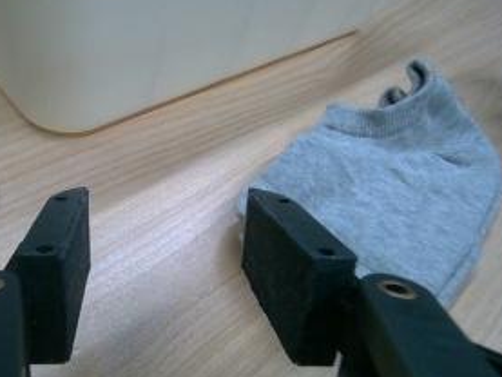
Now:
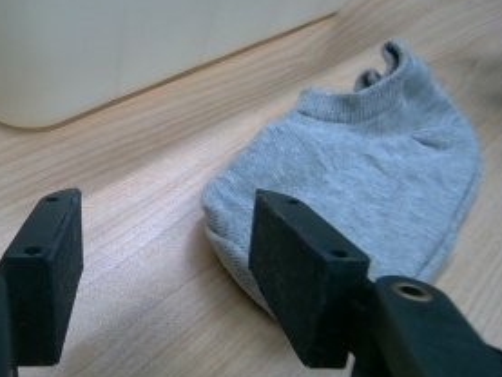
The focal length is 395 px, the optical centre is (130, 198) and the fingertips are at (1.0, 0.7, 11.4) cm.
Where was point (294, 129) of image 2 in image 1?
[323, 142]
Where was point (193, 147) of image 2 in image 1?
[222, 156]
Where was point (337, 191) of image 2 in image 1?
[365, 202]
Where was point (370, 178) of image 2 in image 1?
[396, 191]
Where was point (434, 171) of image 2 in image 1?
[457, 186]
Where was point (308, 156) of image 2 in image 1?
[337, 168]
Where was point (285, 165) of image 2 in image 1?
[315, 176]
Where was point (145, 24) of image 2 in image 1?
[181, 37]
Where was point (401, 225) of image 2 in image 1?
[428, 237]
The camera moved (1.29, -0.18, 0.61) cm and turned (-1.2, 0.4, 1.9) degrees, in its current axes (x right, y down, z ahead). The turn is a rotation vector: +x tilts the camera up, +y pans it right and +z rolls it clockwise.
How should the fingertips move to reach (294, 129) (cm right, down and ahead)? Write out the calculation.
Match in image 1: (323, 142)
Lens distortion: small
Corrected for the turn = (323, 142) rotated by (1.2, -0.4, -1.9) degrees = (318, 127)
Disparity in x = 318 − 294 = 24 px
Pixels from centre = 318 − 130 = 188 px
Depth = (focal length × move right − pixels from centre × move ahead) / disparity = (395 × 1.29 − 188 × 0.61) / 24 = (509.55 − 114.68) / 24 = 394.87 / 24 = 16.5 cm
Right of the camera = (x − centre x) × depth / focal length = (294 − 130) × 16.5 / 395 = 6.9 cm
Down from the camera = (y − centre y) × depth / focal length = (129 − 198) × 16.5 / 395 = -2.9 cm
Offset = (right, down, depth) − fingertips = (6.9, -2.9, 16.5) − (1.0, 0.7, 11.4) = (5.9, -3.6, 5.1) cm
Is that point where the fingertips would close? no
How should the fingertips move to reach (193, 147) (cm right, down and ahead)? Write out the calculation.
Match in image 1: (222, 156)
Lens distortion: small
Corrected for the turn = (222, 156) rotated by (1.2, -0.4, -1.9) degrees = (218, 145)
Disparity in x = 218 − 193 = 25 px
Pixels from centre = 218 − 130 = 88 px
Depth = (focal length × move right − pixels from centre × move ahead) / disparity = (395 × 1.29 − 88 × 0.61) / 25 = (509.55 − 53.68) / 25 = 455.87 / 25 = 18.2 cm
Right of the camera = (x − centre x) × depth / focal length = (193 − 130) × 18.2 / 395 = 2.9 cm
Down from the camera = (y − centre y) × depth / focal length = (147 − 198) × 18.2 / 395 = -2.3 cm
Offset = (right, down, depth) − fingertips = (2.9, -2.3, 18.2) − (1.0, 0.7, 11.4) = (1.9, -3.0, 6.8) cm
Is that point where the fingertips would close? no
